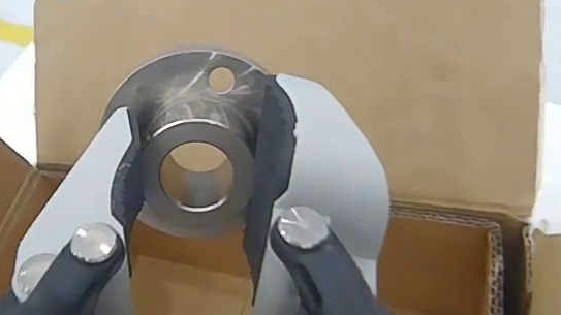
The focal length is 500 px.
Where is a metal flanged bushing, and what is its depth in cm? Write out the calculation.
Pixel: (196, 103)
Opposite edges: (168, 232), (192, 50)
Apparent size = sqrt((192 - 168)^2 + (232 - 50)^2) = 184 px
Actual size ≈ 5.0 cm
Distance = focal length * actual size / apparent size = 500 * 5.0 / 184 = 13.6 cm
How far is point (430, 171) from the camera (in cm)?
22.3
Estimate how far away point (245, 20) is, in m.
0.266
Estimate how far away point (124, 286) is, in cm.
8.6
